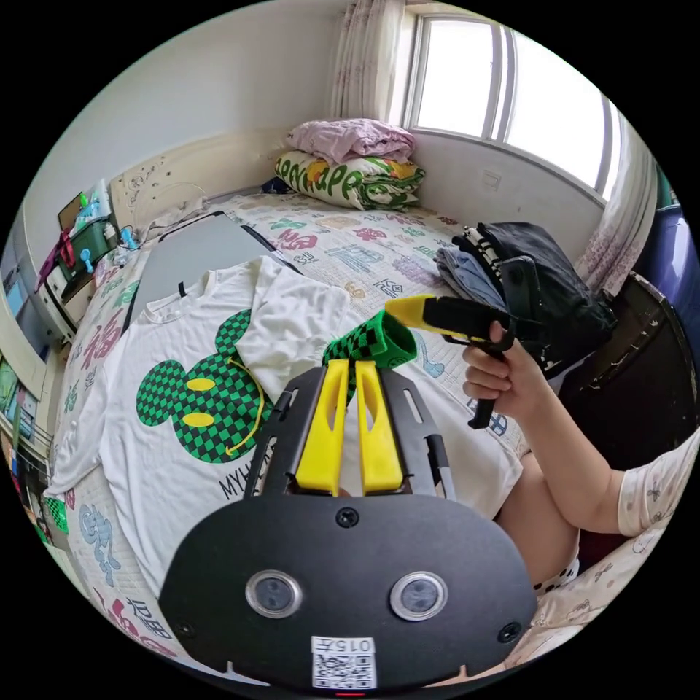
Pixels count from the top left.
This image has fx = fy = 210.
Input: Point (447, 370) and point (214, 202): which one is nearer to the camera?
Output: point (447, 370)
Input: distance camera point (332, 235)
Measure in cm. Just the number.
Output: 104.5
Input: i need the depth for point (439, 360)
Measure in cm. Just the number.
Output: 55.9
